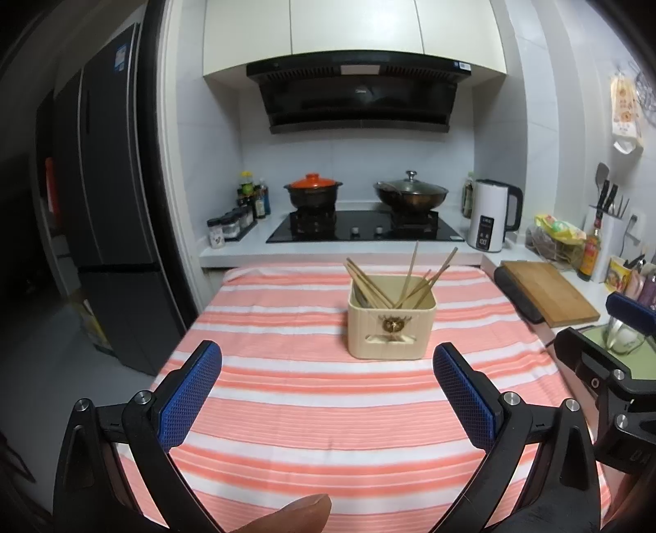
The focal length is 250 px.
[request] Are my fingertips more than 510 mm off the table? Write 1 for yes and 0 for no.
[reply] 0
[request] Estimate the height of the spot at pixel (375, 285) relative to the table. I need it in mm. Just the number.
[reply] 97
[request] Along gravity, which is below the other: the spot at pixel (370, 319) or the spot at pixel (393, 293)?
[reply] spot at pixel (393, 293)
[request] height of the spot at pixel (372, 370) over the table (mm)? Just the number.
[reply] 0
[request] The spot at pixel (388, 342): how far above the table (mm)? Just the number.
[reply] 46
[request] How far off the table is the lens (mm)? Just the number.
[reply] 380
